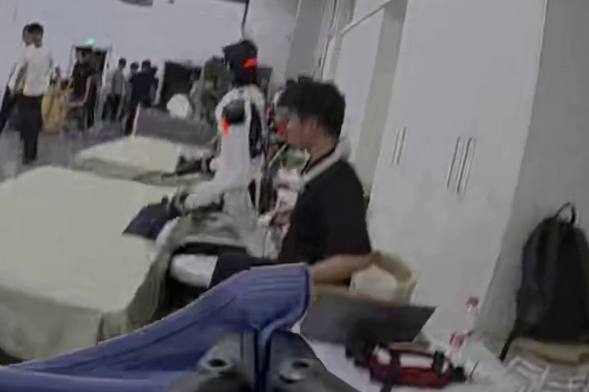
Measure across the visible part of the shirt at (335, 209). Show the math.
Real span ≈ 28.1 cm
Endpoints: (289, 216), (365, 206)
Span in the image = √((365 - 289)² + (216 - 206)²) = 77 px
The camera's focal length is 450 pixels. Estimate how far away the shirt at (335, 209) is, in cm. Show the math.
Distance from the camera = focal length · real span / span in the image = 450 · 28.1 / 77 = 164.2 cm
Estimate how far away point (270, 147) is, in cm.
262.6
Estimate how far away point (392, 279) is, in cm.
178.6
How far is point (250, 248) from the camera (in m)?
2.345
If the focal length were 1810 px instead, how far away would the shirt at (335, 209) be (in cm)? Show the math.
Distance from the camera = focal length · real span / span in the image = 1810 · 28.1 / 77 = 660.5 cm
